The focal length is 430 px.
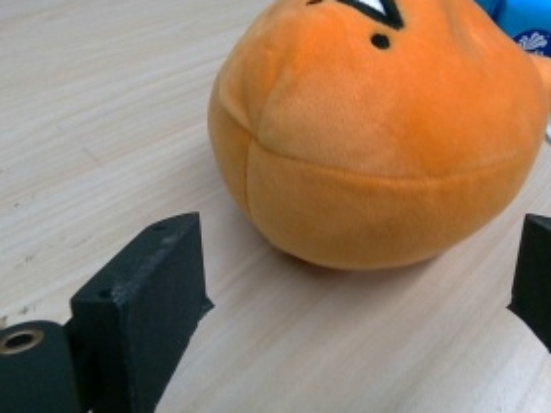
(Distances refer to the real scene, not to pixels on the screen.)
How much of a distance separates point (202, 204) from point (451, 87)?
0.429ft

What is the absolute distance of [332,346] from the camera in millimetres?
166

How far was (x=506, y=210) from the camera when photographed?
220 mm

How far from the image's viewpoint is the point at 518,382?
0.512ft

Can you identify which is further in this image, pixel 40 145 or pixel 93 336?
pixel 40 145

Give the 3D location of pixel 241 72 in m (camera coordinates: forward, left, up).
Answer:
(0.126, 0.009, 0.039)

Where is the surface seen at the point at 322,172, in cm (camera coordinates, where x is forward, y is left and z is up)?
(12.7, -1.4, 1.0)

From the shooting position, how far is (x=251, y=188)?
0.473 feet

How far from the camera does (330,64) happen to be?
0.12 metres

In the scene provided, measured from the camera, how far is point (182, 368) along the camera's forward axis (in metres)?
0.16

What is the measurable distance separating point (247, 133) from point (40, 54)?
0.23m

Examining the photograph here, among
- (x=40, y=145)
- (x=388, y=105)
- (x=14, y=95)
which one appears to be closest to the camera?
(x=388, y=105)

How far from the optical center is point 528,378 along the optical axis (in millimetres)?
157

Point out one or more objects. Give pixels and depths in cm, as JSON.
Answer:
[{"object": "plush", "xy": [378, 121], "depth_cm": 12.2}]

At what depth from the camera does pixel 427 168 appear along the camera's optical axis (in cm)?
12.6

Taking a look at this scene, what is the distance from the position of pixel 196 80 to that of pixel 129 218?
123 millimetres

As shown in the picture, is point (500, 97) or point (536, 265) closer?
point (536, 265)

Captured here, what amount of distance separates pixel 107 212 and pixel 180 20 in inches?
8.07
